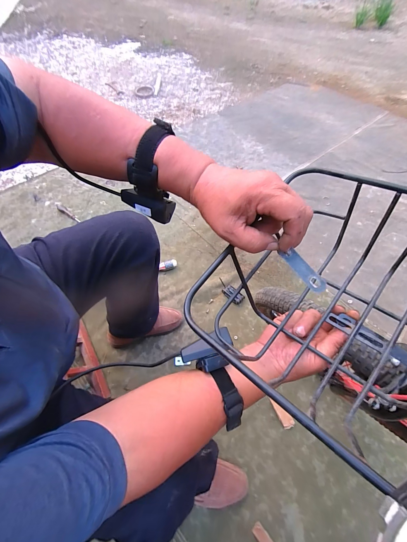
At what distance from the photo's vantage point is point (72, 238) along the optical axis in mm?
474

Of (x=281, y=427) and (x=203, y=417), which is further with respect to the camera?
(x=281, y=427)

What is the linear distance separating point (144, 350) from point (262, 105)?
188.2 centimetres

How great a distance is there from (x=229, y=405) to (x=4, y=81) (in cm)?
39.9

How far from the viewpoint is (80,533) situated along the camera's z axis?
18.9cm

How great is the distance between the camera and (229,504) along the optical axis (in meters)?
0.600

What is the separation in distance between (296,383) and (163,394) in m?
0.669

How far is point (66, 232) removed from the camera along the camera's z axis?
1.613 ft

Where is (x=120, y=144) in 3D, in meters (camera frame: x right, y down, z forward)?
(-0.092, -0.139, 0.264)

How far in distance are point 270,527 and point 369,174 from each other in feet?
5.403

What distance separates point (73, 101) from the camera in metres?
0.249

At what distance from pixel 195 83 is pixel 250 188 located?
7.798ft

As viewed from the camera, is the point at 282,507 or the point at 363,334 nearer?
the point at 363,334

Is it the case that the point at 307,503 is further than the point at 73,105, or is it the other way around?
the point at 307,503

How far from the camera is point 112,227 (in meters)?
0.491

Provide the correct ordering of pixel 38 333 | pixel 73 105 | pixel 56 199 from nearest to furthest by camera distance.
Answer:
pixel 73 105
pixel 38 333
pixel 56 199

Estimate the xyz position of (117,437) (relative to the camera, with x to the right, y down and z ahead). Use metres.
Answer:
(-0.087, 0.168, 0.241)

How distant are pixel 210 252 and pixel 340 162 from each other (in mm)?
1060

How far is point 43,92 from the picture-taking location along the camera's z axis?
245 mm

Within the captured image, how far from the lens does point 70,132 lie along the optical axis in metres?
0.257

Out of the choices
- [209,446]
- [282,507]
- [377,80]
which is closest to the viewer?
[209,446]

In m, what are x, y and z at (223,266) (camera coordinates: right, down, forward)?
(0.087, -0.019, 1.040)

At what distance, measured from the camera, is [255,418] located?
2.389ft
